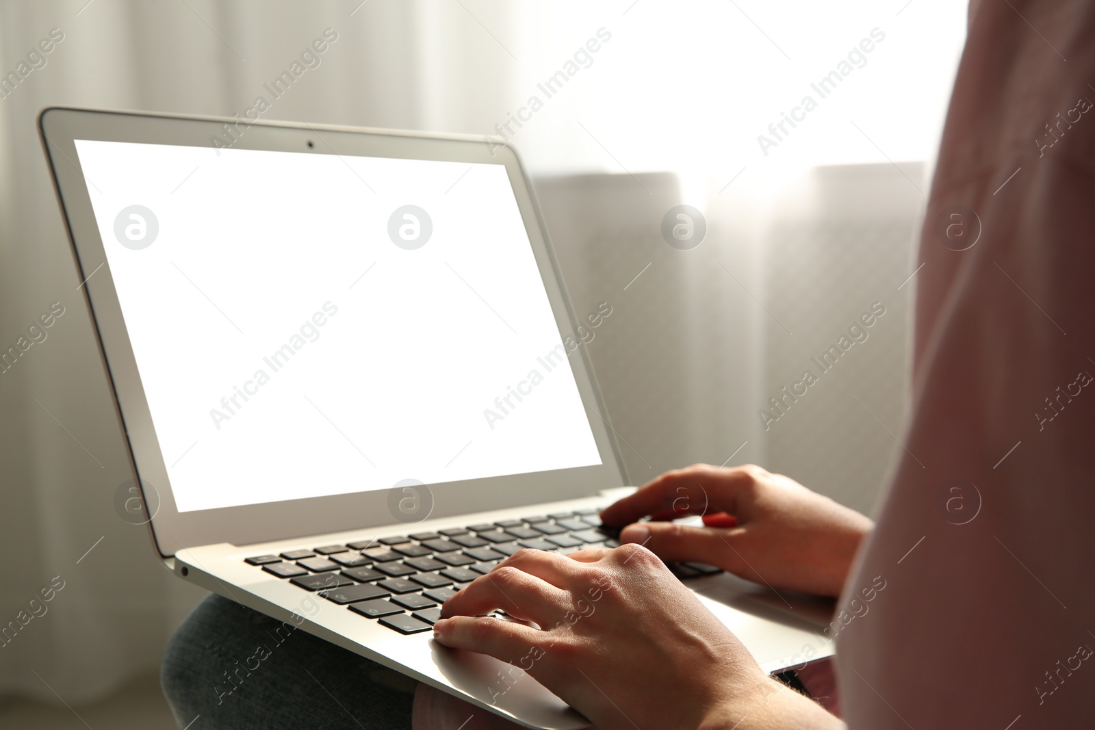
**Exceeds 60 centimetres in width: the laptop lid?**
Nope.

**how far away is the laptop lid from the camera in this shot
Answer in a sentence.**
That's 62.7 centimetres.

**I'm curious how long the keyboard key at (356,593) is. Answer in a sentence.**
It comes to about 2.8 centimetres.

